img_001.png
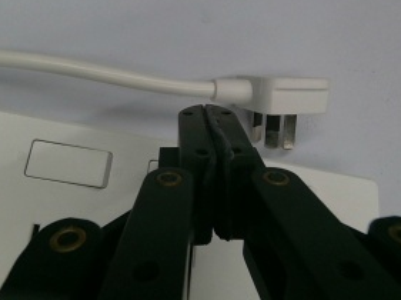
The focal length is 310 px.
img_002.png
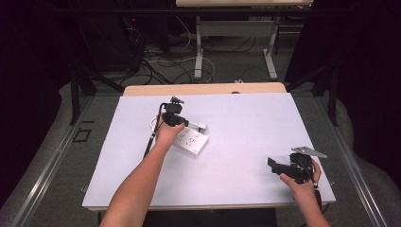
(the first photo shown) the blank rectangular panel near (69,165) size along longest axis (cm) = 3
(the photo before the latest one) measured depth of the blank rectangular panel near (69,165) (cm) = 12
